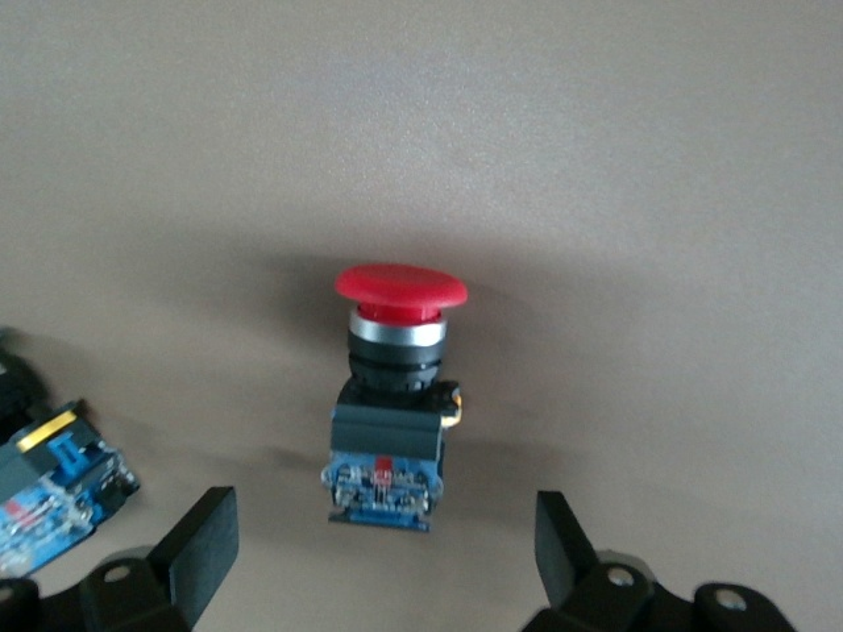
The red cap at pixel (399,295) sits 3 in from the gripper's fingertips.
